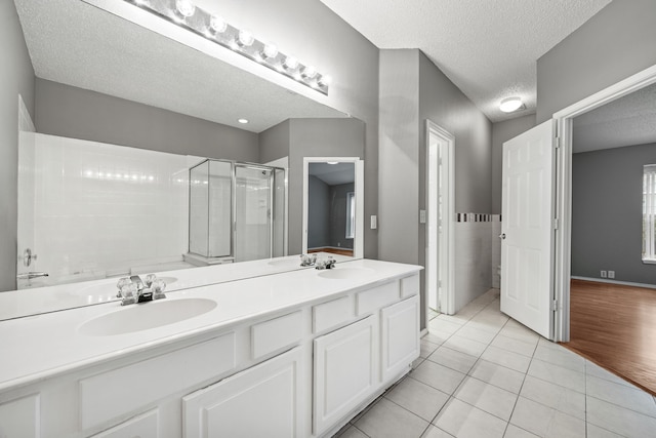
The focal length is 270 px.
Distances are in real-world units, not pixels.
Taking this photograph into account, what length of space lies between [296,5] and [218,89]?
0.94 m

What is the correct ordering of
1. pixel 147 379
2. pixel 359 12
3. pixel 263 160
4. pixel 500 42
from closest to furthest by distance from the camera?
pixel 147 379, pixel 263 160, pixel 359 12, pixel 500 42

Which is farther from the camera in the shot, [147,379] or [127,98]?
[127,98]

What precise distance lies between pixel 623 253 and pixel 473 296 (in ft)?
9.97

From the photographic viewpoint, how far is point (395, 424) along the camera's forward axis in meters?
1.43

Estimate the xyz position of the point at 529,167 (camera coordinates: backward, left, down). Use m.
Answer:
(-2.69, -2.02, -0.51)

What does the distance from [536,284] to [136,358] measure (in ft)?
10.4

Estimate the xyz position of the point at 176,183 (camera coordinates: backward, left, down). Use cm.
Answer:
(-124, 70, -17)

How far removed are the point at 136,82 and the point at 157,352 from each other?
3.53 feet

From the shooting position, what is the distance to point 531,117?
4.01m

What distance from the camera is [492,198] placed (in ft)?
14.1

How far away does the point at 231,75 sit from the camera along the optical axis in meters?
1.43

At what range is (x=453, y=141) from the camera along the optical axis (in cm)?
301

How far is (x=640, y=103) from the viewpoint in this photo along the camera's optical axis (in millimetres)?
2924

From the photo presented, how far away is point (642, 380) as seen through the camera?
1.81 metres

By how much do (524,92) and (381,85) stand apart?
2179 mm

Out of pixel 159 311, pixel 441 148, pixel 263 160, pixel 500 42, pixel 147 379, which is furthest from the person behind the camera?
pixel 441 148

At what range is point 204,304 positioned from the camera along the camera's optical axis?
3.67 ft

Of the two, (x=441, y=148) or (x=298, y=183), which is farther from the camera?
(x=441, y=148)

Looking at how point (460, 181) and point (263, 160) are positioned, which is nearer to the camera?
point (263, 160)

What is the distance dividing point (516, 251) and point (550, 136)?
120cm

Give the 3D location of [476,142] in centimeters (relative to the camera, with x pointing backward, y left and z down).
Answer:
(-373, -205, -107)

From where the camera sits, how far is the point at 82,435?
2.12ft
